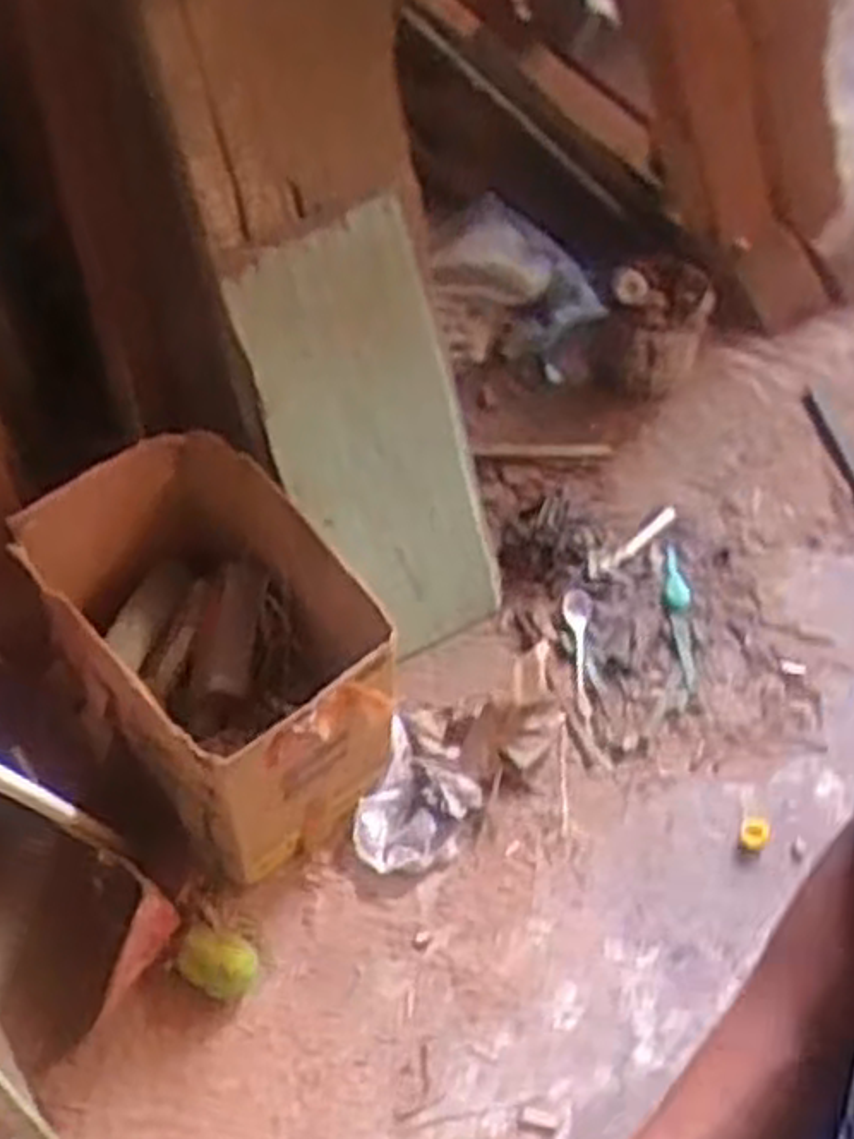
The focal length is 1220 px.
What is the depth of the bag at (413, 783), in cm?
157.6
